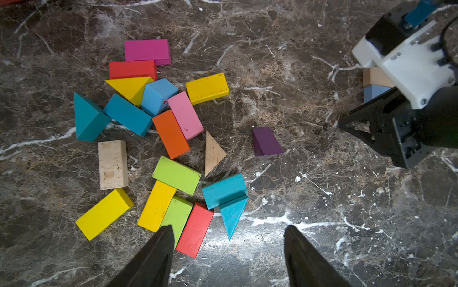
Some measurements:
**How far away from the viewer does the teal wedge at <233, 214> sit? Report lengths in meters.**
approximately 0.209 meters

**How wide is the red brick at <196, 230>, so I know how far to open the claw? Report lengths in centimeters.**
approximately 2.9 centimeters

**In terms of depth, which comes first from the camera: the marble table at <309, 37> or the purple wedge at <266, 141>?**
the purple wedge

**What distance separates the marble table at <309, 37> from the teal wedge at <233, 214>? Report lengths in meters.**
approximately 0.299 meters

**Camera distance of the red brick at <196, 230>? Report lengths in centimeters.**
approximately 21.7 centimeters

